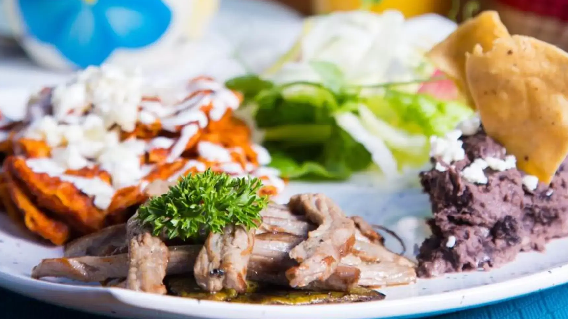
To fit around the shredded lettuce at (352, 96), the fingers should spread 7.6 cm.
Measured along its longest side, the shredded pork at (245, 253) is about 12.1 cm.
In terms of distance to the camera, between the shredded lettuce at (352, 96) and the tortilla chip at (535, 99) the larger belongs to the shredded lettuce.
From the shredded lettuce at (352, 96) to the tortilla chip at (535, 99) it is 11.0 cm.
